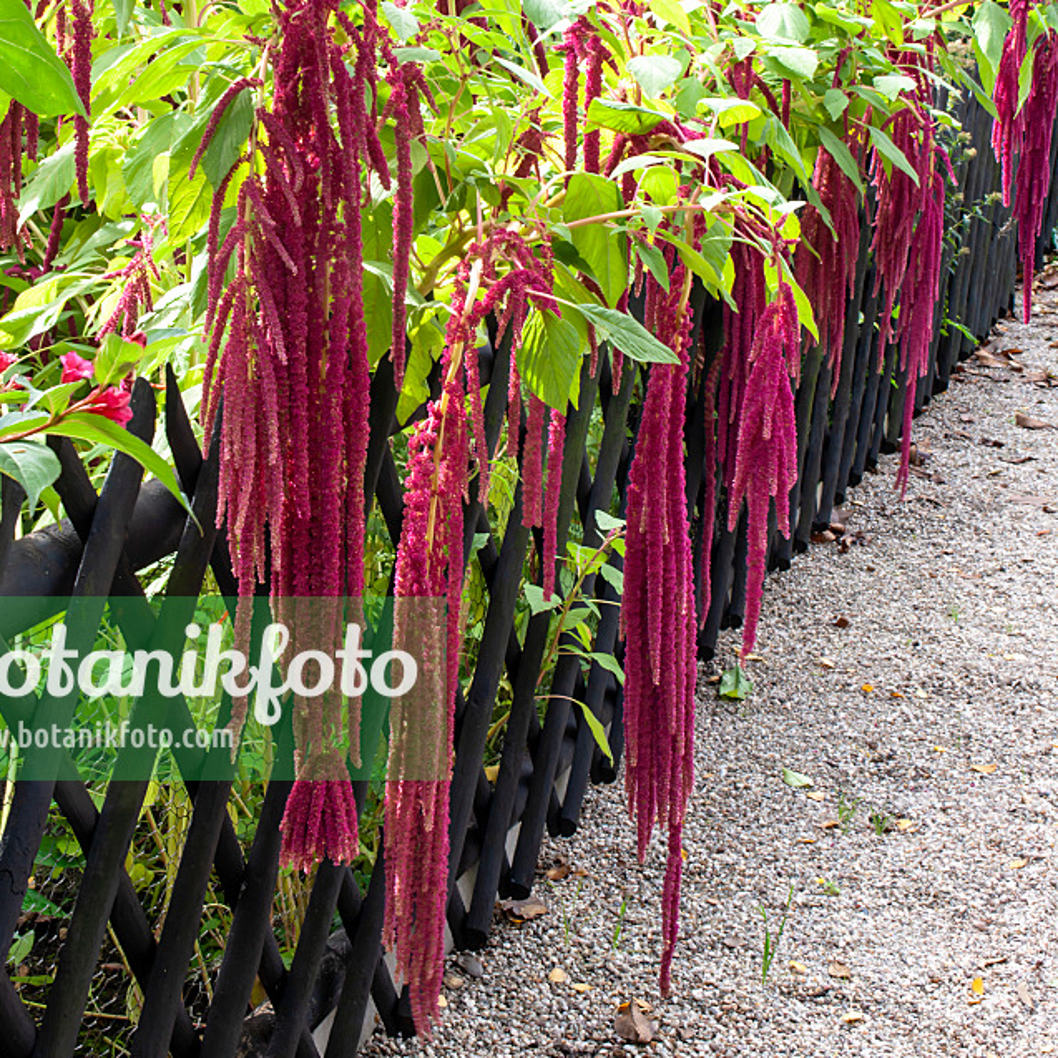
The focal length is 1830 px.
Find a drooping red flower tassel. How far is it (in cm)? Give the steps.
Location: (661, 607)
Endpoints: (661, 989), (683, 264)
Size in pixels = sqrt((683 - 661)^2 + (989 - 264)^2) = 725 px
True size: about 56.0 cm
Distance = focal length * true size / size in pixels = 1830 * 56.0 / 725 = 141.4 cm
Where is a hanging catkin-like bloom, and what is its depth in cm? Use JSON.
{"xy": [298, 331], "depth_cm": 98.8}
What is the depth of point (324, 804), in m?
1.067
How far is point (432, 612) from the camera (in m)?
1.196
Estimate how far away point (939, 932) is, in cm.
189.6
